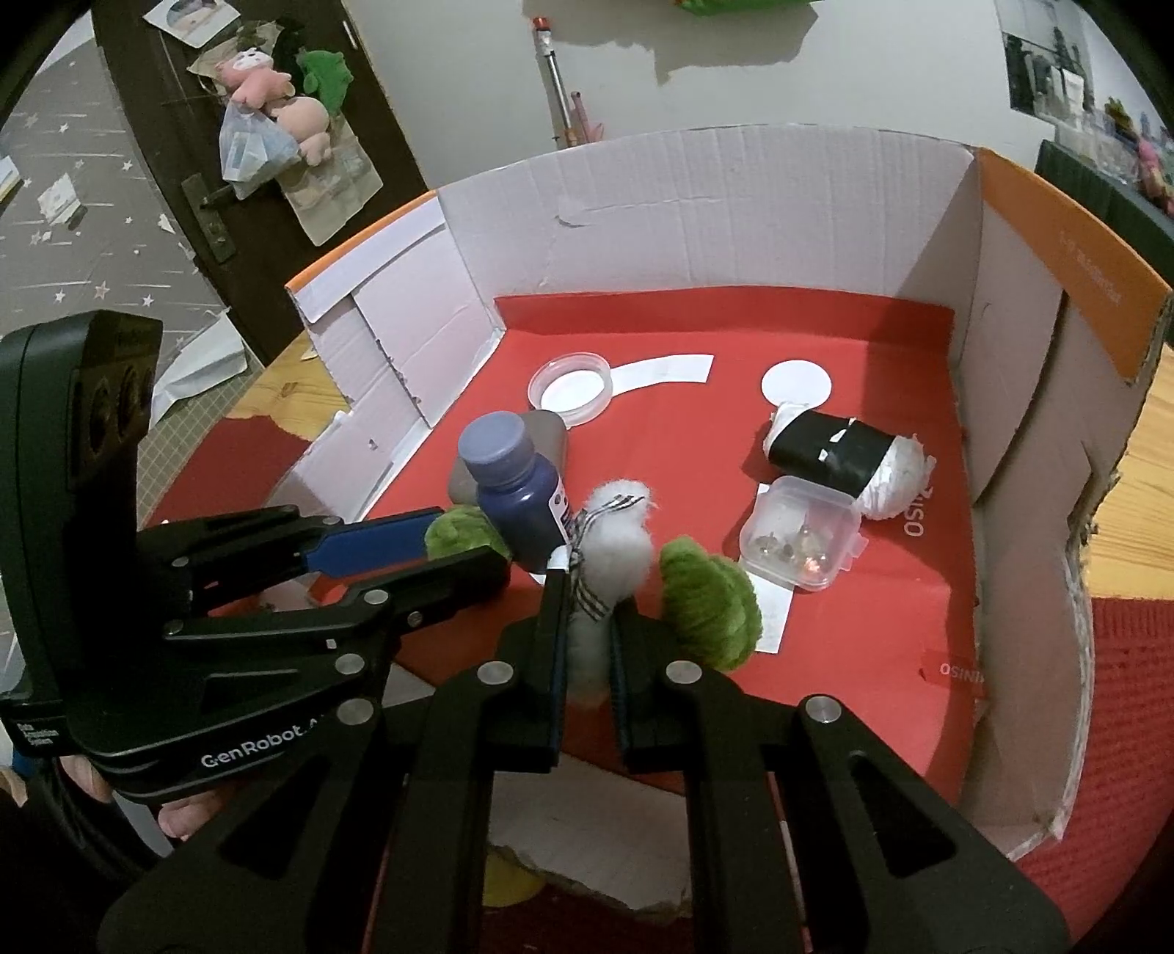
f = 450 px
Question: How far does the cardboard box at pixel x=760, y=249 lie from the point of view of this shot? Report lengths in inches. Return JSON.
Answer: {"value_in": 7.0}

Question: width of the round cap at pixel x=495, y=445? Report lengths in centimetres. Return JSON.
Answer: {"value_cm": 1.9}

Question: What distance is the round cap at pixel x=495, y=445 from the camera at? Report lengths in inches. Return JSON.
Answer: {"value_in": 4.9}

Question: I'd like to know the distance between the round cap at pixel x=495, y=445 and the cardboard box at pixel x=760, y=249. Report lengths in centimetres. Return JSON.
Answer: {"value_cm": 15.1}

